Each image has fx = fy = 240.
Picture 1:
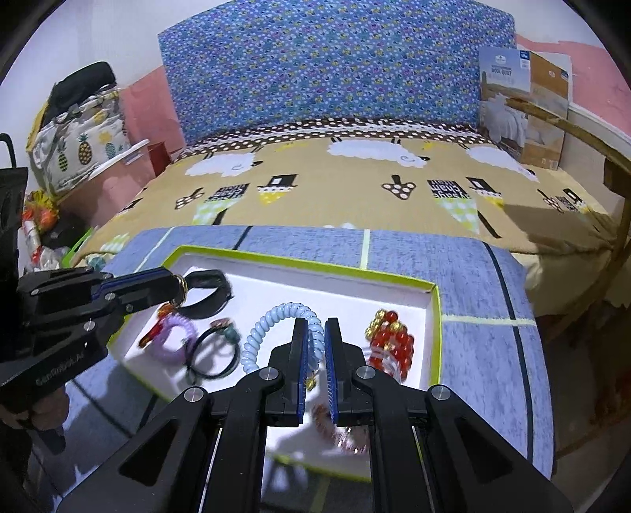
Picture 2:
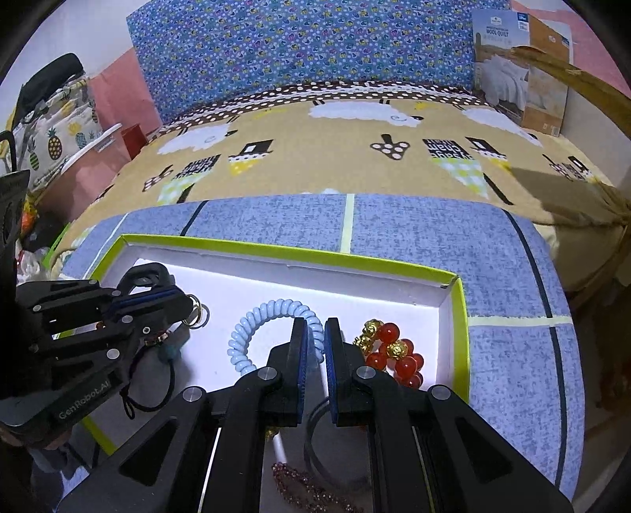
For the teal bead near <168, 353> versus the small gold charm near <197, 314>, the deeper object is the small gold charm.
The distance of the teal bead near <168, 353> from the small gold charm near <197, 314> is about 0.035 metres.
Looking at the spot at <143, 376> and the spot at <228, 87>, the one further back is the spot at <228, 87>.
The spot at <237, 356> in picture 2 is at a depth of 0.122 metres.
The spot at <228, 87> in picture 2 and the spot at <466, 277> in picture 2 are 1.264 metres apart.
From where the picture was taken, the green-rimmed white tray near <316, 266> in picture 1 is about 0.212 metres away.
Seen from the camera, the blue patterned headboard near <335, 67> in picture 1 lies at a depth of 0.863 metres.
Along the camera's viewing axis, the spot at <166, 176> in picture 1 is 0.826 metres out.
